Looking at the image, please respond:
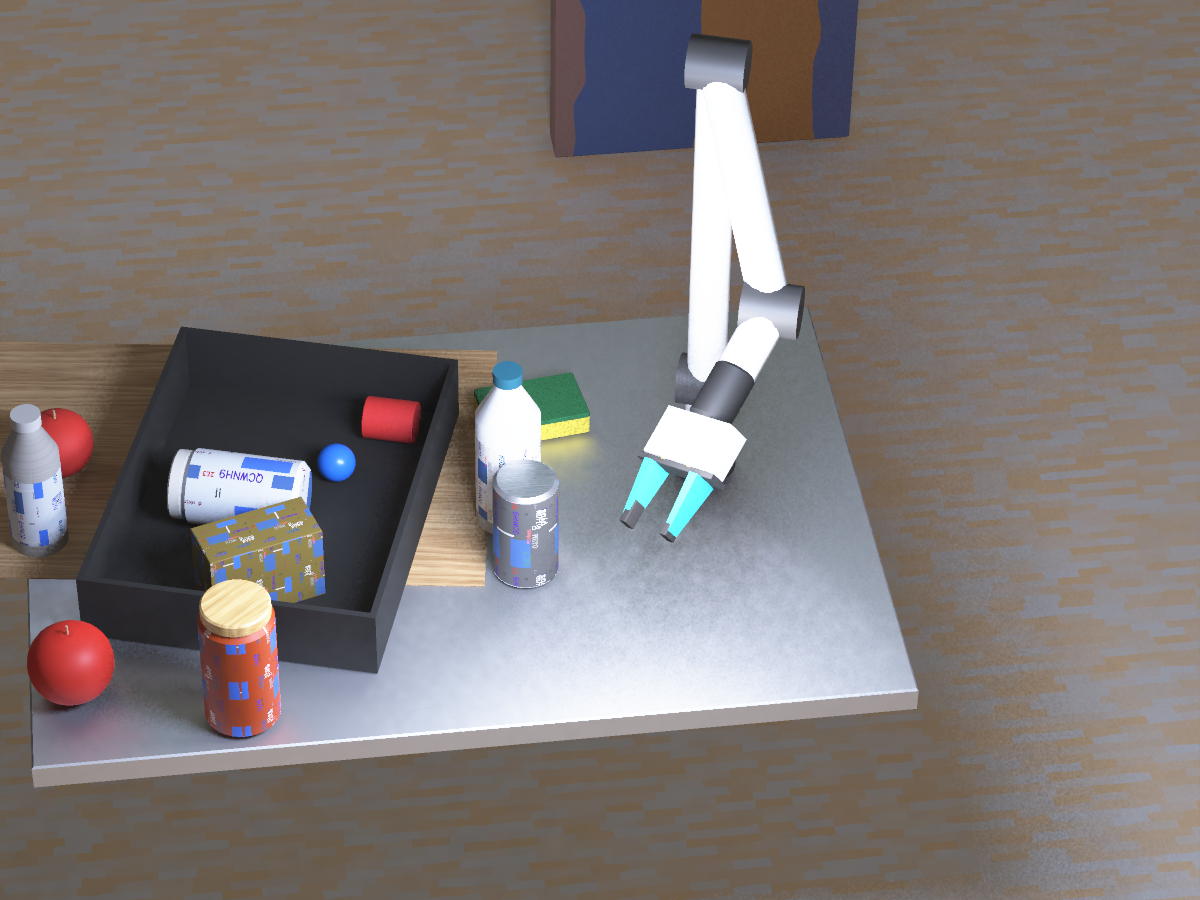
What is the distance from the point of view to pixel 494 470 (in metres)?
3.63

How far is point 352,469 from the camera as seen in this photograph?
12.241 feet

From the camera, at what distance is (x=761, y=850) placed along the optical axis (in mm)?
4223

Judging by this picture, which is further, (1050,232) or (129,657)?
(1050,232)

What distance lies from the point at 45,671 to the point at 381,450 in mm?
496

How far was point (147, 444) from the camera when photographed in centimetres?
371.3

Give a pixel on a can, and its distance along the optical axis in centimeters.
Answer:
[525, 523], 356.9 centimeters

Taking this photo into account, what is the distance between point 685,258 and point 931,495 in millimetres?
587

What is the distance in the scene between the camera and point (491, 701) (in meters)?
3.51

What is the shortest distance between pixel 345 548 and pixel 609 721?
356mm

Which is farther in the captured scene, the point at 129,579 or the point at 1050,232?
the point at 1050,232

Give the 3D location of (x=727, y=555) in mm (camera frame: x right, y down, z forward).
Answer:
(130, 108, 3673)

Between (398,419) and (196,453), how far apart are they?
0.747ft

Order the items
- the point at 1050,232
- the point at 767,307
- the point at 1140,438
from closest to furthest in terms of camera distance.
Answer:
the point at 767,307, the point at 1140,438, the point at 1050,232

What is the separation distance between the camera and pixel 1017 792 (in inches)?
169.25

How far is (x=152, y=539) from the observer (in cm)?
367.5

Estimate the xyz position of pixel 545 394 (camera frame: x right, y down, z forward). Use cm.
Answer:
(-5.8, -5.9, 381.7)

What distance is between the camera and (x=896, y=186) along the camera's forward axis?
5207mm

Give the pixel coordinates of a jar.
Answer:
(231, 484)
